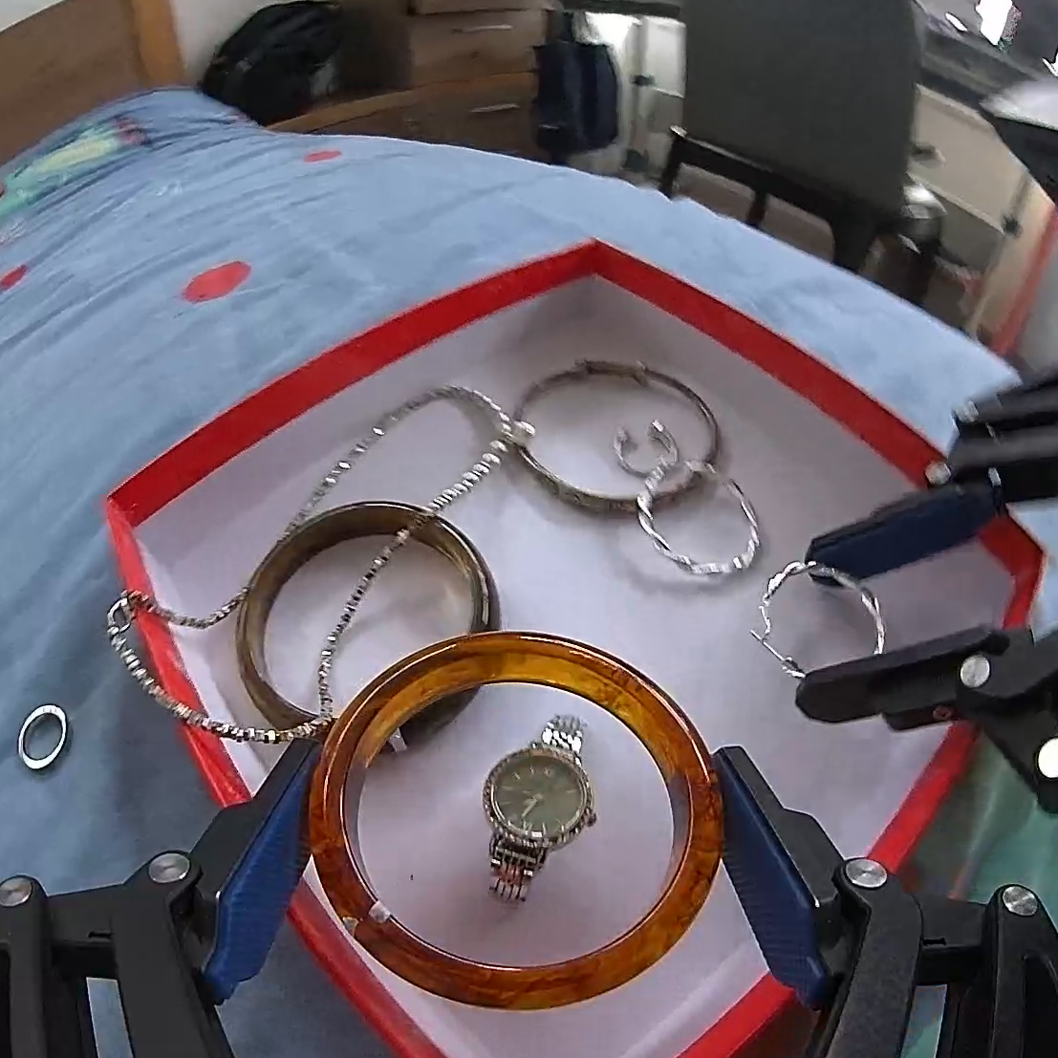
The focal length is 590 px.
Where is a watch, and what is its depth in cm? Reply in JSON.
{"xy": [539, 805], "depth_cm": 11.6}
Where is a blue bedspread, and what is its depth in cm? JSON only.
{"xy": [28, 480], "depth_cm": 19.5}
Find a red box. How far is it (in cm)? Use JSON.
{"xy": [353, 365], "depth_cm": 17.8}
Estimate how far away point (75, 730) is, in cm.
13.4
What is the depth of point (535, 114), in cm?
115.7
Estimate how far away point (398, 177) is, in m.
0.372
